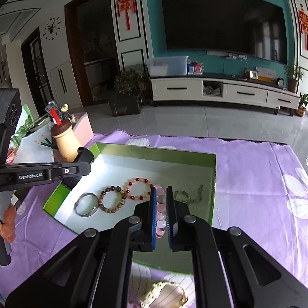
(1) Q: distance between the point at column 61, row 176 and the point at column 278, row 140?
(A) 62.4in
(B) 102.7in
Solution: (A) 62.4in
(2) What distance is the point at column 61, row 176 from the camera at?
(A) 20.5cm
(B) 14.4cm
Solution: (B) 14.4cm
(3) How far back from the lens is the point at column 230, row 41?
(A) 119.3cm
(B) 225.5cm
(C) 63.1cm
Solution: (A) 119.3cm
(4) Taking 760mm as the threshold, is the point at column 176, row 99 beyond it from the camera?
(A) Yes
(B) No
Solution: (A) Yes
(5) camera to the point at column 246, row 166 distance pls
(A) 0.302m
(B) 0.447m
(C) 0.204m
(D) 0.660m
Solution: (A) 0.302m
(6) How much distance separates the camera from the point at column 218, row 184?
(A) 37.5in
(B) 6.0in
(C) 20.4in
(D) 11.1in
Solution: (D) 11.1in
